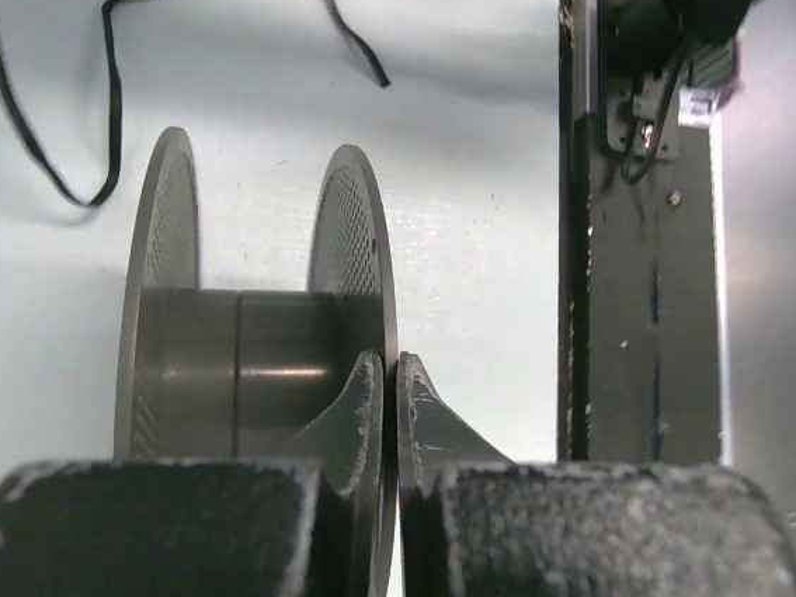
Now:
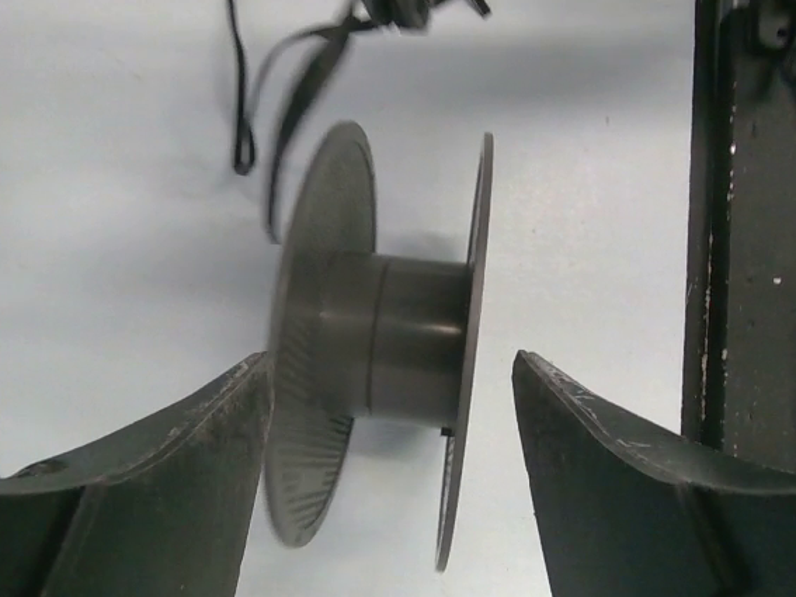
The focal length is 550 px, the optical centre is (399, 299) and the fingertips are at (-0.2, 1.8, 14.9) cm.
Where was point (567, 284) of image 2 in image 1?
[462, 348]
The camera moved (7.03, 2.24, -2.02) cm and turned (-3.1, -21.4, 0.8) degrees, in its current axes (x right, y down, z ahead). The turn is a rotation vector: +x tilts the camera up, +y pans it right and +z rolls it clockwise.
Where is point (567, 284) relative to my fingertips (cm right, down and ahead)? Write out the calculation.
In image 1: (462, 348)
Lens distortion: small
Corrected for the turn = (462, 348) rotated by (3.1, 21.4, -0.8) degrees = (691, 319)
Shift in x = 691 - 567 = 124 px
Pixels from centre = 691 - 399 = 292 px
Depth = (focal length * move right - pixels from centre * move ahead) / shift = (550 * 7.03 - 292 * (-2.02)) / 124 = (3866.5 - (-589.84)) / 124 = 4456.34 / 124 = 35.9 cm
Right of the camera = (x - centre x) * depth / focal length = (567 - 399) * 35.9 / 550 = 11.0 cm
Down from the camera = (y - centre y) * depth / focal length = (284 - 299) * 35.9 / 550 = -1.0 cm
From the fingertips = (right, down, depth) - fingertips = (11.0, -1.0, 35.9) - (-0.2, 1.8, 14.9) = (11.2, -2.8, 21.0) cm
Is that point where the fingertips would close? no
